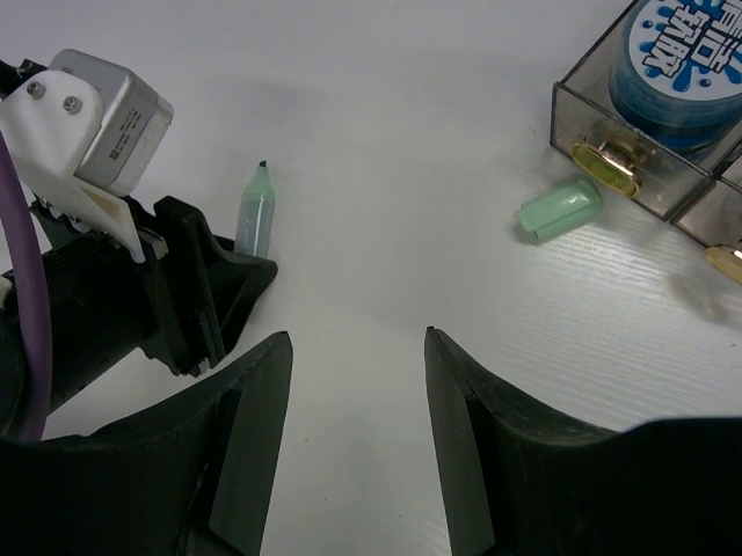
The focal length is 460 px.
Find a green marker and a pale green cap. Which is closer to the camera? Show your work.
Green marker: at (259, 197), depth ≈ 32.2 cm
Pale green cap: at (573, 205), depth ≈ 25.0 cm
Compare the depths: 25.0 < 32.2
Answer: pale green cap
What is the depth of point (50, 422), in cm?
35.6
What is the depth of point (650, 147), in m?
0.20
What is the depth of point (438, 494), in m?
0.26
